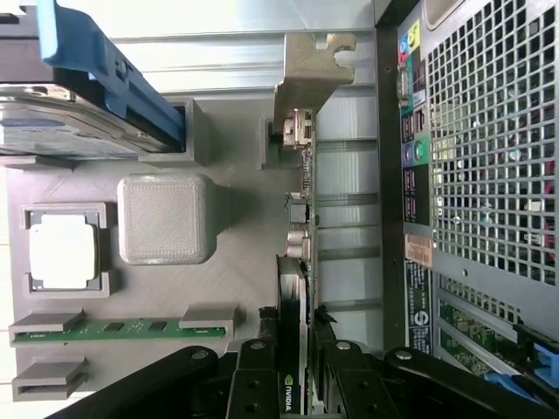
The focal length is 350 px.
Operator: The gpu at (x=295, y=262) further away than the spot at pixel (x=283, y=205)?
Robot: no
